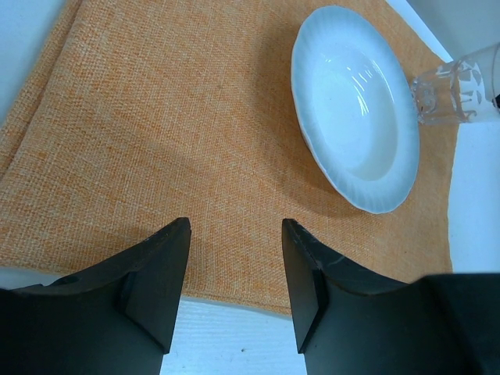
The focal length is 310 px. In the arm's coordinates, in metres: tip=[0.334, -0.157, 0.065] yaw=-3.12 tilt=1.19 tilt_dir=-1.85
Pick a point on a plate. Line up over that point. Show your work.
Plate: at (356, 112)
Spot straight below the gripper: (196, 231)
Offset right in the picture ≈ 0.168 m
Offset up in the picture ≈ 0.123 m
Picture right, in the arm's axes = (cos(yaw), sin(yaw)) = (cos(-3.12), sin(-3.12)) = (-1.000, -0.022)
Picture up, in the arm's axes = (-sin(yaw), cos(yaw)) = (0.022, -1.000)
Move = offset right × picture right + offset up × picture up = 0.168 × (-1.000, -0.022) + 0.123 × (0.022, -1.000) = (-0.165, -0.127) m
Goal = tip + move = (0.334, -0.157) + (-0.165, -0.127) = (0.169, -0.284) m
Length of the move = √((-0.165)² + (-0.127)²) = 0.208 m
Already lined up (within 0.02 m)? 0.208 ≥ 0.02, so no
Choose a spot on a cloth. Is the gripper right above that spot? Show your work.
Cloth: at (151, 116)
Spot straight below the gripper: (196, 231)
Offset right in the picture ≈ -0.033 m
Offset up in the picture ≈ 0.067 m
Picture right, in the arm's axes = (cos(yaw), sin(yaw)) = (cos(-3.12), sin(-3.12)) = (-1.000, -0.022)
Picture up, in the arm's axes = (-sin(yaw), cos(yaw)) = (0.022, -1.000)
Move = offset right × picture right + offset up × picture up = -0.033 × (-1.000, -0.022) + 0.067 × (0.022, -1.000) = (0.034, -0.066) m
Goal = tip + move = (0.334, -0.157) + (0.034, -0.066) = (0.368, -0.223) m
Length of the move = √(0.034² + (-0.066)²) = 0.074 m
Lined up (within 0.02 m)? 0.074 ≥ 0.02, so no
